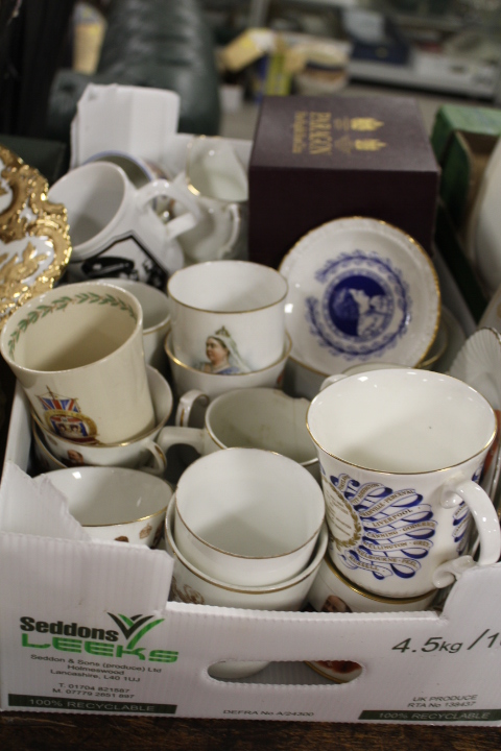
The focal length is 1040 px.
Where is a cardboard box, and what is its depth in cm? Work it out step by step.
Pixel: (338, 169)
Edges: (251, 184), (432, 152)
Span in pixels = √((432 - 251)² + (184 - 152)²) = 184 px
True span ≈ 12.7 cm
Depth = focal length × true span / span in pixels = 1040 × 12.7 / 184 = 71.8 cm
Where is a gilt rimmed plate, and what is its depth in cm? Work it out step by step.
Pixel: (360, 296)
Edges: (279, 269), (437, 317)
Span in pixels = √((437 - 279)² + (317 - 269)²) = 165 px
True span ≈ 11.5 cm
Depth = focal length × true span / span in pixels = 1040 × 11.5 / 165 = 72.5 cm
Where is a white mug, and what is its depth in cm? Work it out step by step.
Pixel: (247, 424)
Edges: (176, 417), (306, 430)
Span in pixels = √((306 - 176)² + (430 - 417)²) = 131 px
True span ≈ 8.3 cm
Depth = focal length × true span / span in pixels = 1040 × 8.3 / 131 = 65.9 cm
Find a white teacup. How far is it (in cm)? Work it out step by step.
Pixel: (238, 595)
Edges: (173, 582), (303, 603)
Span in pixels = √((303 - 173)² + (603 - 582)²) = 132 px
True span ≈ 6.9 cm
Depth = focal length × true span / span in pixels = 1040 × 6.9 / 132 = 54.4 cm
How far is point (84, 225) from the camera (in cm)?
76.6
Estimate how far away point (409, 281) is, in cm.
71.6
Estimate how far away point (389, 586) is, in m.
0.564
